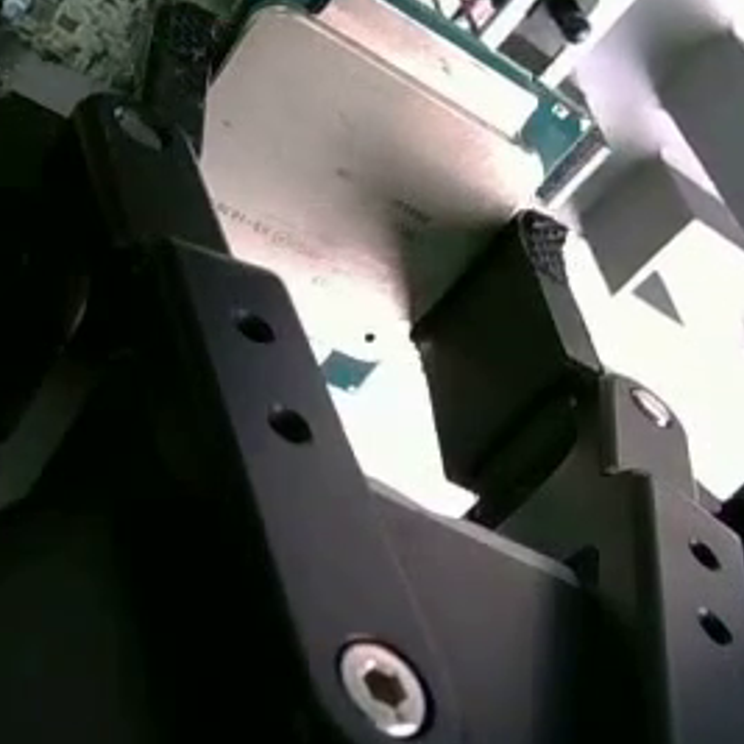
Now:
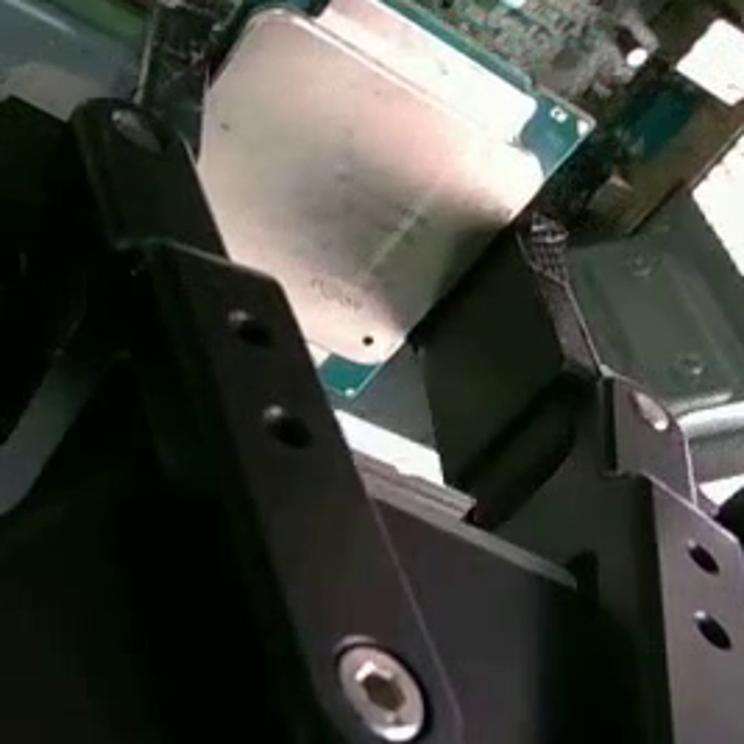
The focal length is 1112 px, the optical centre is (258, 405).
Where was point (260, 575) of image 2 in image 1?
on the gripper
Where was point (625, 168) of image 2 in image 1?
hidden
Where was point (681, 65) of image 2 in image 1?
hidden
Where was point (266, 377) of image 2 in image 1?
on the gripper
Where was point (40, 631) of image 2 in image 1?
on the gripper
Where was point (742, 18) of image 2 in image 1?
out of view
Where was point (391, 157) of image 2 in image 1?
moved
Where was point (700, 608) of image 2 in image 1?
on the gripper
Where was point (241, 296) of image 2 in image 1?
on the gripper
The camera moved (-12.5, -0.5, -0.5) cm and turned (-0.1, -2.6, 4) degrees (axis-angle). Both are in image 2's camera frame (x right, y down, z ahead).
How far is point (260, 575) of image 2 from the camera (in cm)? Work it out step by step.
Match in image 1: it moves with the camera, so can't triangulate
Depth by eye ≈ 7.1 cm
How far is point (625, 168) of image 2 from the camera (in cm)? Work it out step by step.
Match in image 1: hidden, so can't triangulate
Depth by eye ≈ 36.3 cm
